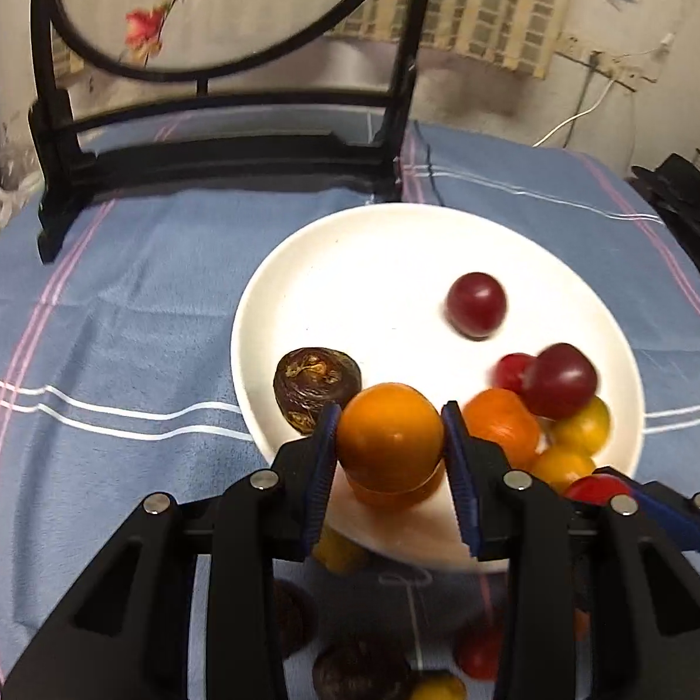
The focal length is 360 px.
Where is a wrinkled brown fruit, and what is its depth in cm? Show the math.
Location: (317, 386)
Edges: (280, 409), (346, 353)
Size in the image = sqrt((346 - 280)^2 + (409 - 353)^2) = 87 px
Actual size: about 4.3 cm
Depth = focal length * actual size / size in the image = 360 * 4.3 / 87 = 17.8 cm
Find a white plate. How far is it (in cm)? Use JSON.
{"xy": [371, 266], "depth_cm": 25.5}
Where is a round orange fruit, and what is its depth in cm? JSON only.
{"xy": [390, 442], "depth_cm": 10.4}
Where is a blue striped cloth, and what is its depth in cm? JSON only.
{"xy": [119, 313], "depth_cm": 20.2}
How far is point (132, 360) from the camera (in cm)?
18.5
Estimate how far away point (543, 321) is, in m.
0.26
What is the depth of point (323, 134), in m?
0.28
